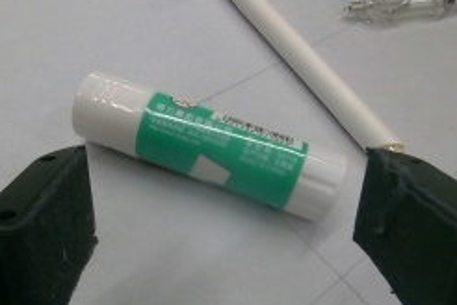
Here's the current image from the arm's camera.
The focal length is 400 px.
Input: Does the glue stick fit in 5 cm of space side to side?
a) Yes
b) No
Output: a
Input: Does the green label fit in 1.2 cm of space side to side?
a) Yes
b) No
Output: b
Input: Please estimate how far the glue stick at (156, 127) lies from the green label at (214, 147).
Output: 2.1 cm
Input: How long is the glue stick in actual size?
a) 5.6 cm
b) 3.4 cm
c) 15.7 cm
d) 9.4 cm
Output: d
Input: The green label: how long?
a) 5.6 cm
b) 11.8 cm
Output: a
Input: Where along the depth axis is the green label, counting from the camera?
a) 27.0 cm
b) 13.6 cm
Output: b
